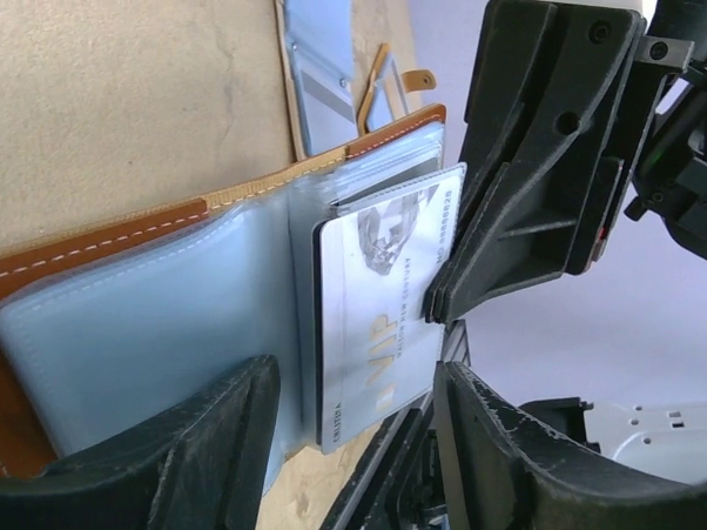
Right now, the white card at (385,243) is 38 mm from the gripper tips.
